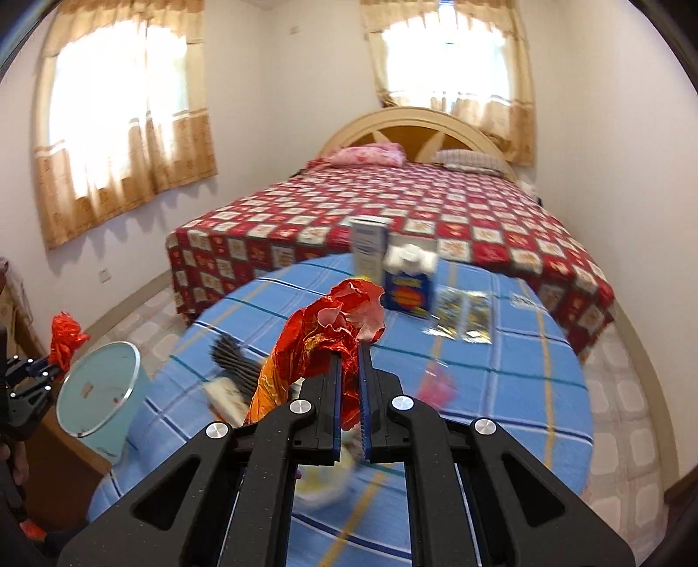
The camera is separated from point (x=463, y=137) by 2.0 m.
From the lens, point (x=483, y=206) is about 1.0 m away.
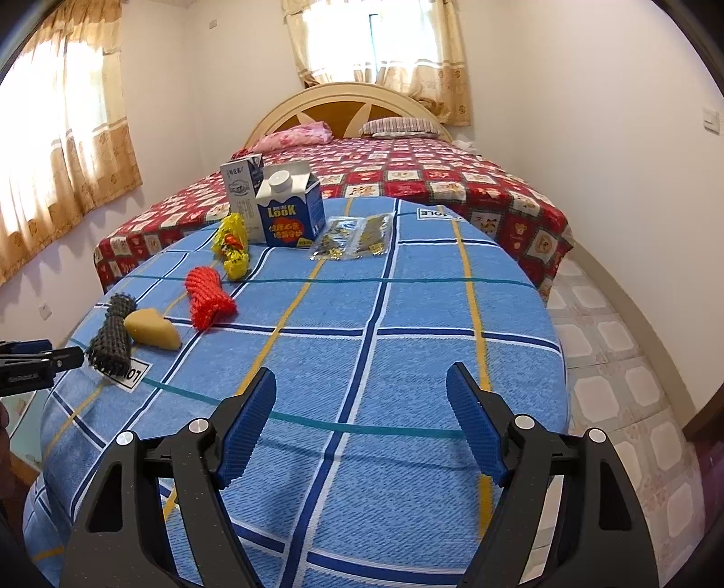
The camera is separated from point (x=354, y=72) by 1.9 m.
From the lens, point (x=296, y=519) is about 0.1 m away.
